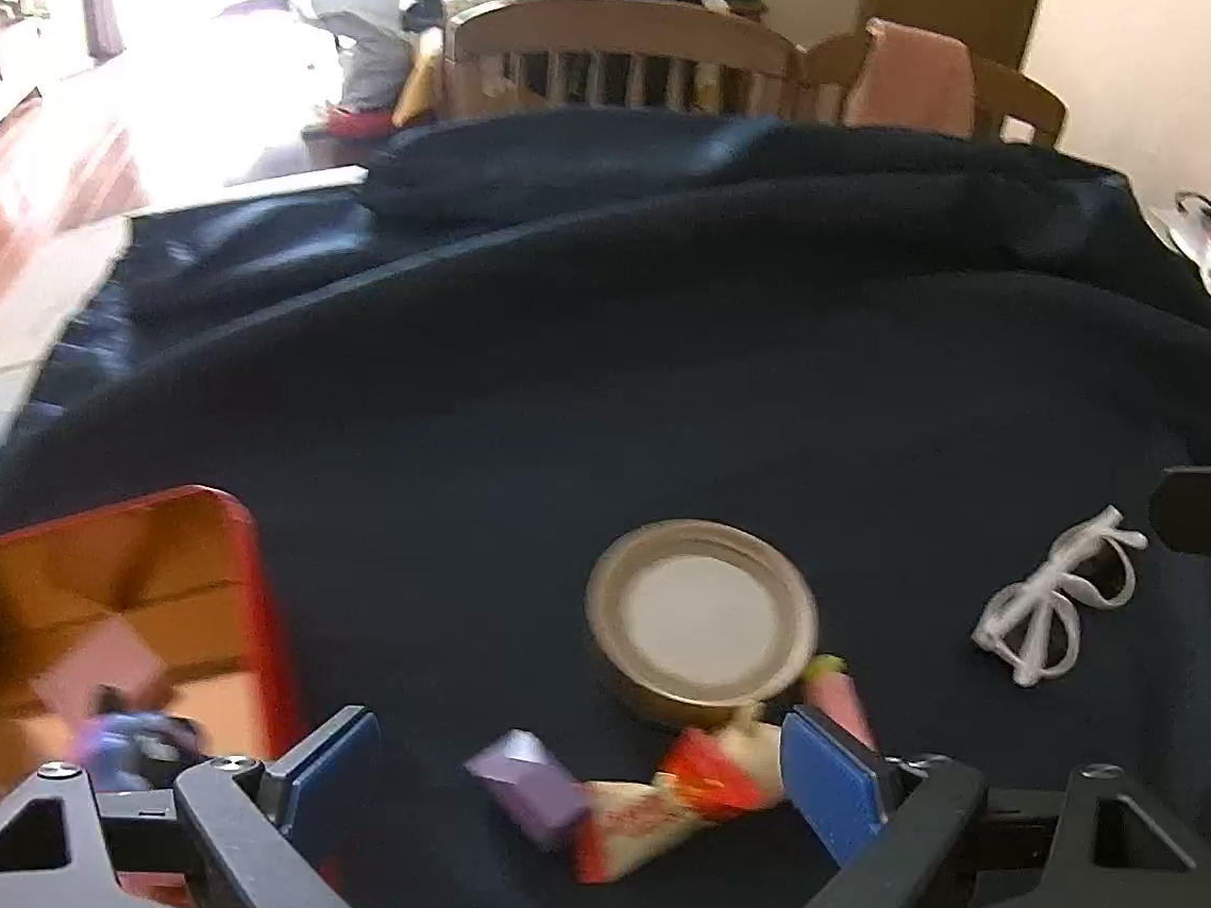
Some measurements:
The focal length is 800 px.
required jaw opening for the purple block seen at (516, 768) (mm):
22
the round tan lid seen at (699, 615) distance to camera (mm):
273
camera depth of the purple block seen at (516, 768) (mm):
239
